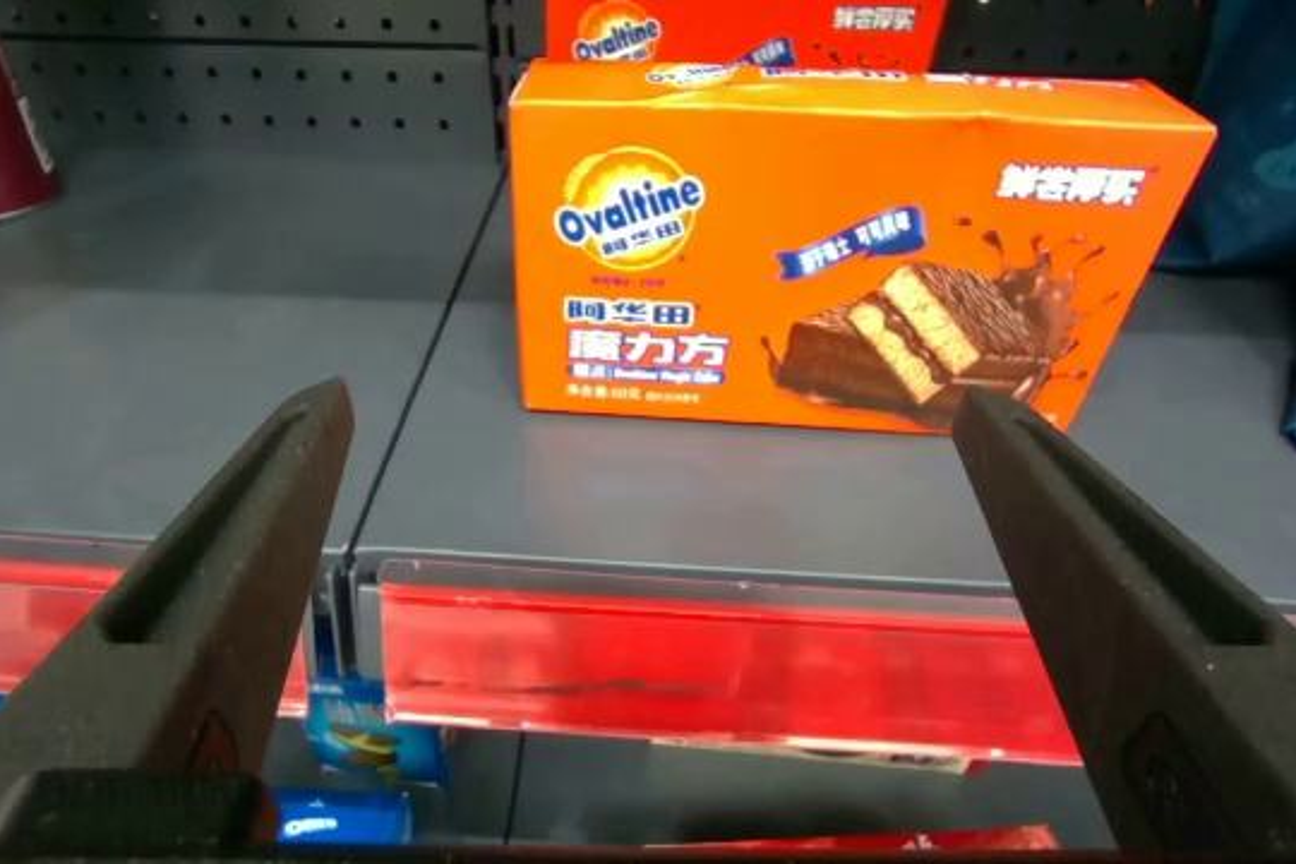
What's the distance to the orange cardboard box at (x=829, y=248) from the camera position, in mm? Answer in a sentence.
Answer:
The orange cardboard box at (x=829, y=248) sits 237 mm from the camera.
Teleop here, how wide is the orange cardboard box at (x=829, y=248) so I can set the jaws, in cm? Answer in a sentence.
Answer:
Side to side, the width of the orange cardboard box at (x=829, y=248) is about 11.2 cm.
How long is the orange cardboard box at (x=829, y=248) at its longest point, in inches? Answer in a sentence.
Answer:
At its longest, the orange cardboard box at (x=829, y=248) measures roughly 7.4 in.
